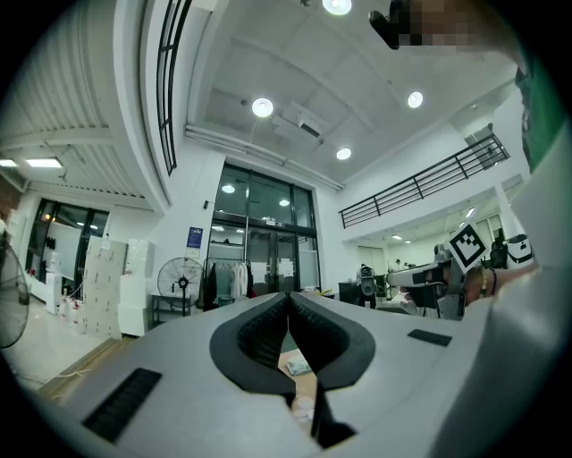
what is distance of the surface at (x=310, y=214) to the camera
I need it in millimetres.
Approximately 5387 mm.
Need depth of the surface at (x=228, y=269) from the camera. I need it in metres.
Approximately 3.038 m.
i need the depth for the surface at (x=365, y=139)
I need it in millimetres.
Approximately 4166 mm.
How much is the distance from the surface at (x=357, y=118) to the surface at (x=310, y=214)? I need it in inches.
Approximately 153.5 in.
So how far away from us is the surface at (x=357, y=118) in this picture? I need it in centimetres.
Approximately 350.3 cm.
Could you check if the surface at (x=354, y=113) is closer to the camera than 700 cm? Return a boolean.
True
